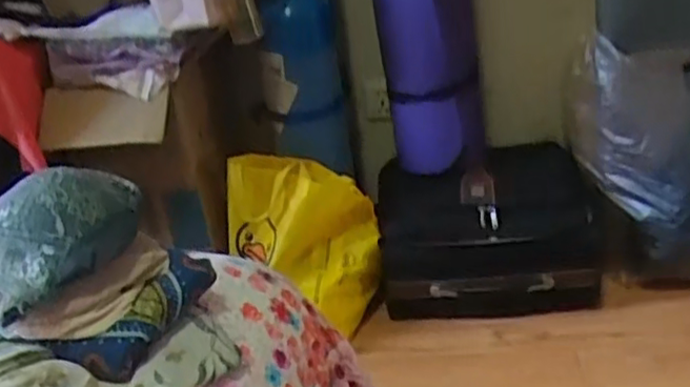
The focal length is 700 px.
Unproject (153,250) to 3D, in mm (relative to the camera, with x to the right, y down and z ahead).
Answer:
(-188, 56, 687)

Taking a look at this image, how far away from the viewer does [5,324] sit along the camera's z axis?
1.961ft

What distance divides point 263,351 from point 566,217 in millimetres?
901

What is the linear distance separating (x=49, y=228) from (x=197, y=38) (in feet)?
2.562

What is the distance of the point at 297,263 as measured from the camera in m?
1.594

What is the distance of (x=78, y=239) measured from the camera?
62.1 centimetres

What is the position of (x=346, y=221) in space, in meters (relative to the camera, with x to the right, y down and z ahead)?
(0.003, 0.059, 1.488)

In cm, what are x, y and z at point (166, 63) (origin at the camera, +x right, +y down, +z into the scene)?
(-33.0, -24.1, 129.8)

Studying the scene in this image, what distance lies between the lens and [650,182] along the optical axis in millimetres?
1420

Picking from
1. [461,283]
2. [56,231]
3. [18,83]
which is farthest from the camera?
[461,283]

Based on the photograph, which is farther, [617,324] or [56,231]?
[617,324]

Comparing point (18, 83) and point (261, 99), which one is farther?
point (261, 99)

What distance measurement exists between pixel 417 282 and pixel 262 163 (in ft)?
1.311

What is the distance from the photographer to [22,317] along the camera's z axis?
1.972 ft

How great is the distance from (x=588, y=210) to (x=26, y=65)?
3.773ft

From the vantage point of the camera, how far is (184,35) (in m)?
1.309

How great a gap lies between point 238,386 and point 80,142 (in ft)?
2.556

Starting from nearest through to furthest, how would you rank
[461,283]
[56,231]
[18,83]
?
[56,231] → [18,83] → [461,283]

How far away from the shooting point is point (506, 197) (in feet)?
4.730

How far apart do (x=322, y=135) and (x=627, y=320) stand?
0.770 meters

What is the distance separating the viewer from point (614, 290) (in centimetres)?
148.6

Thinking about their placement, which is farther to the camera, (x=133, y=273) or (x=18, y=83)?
(x=18, y=83)

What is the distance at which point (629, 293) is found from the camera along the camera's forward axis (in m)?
1.477
